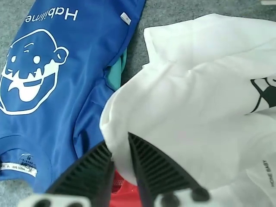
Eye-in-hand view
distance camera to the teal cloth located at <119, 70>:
248 millimetres
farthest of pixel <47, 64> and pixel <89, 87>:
pixel <47, 64>
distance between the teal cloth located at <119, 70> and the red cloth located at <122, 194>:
146 millimetres
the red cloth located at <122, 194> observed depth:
218 millimetres
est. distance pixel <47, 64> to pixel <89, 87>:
93 millimetres
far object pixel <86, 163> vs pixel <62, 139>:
pixel <62, 139>
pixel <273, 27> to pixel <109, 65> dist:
191 millimetres
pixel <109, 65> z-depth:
243 millimetres
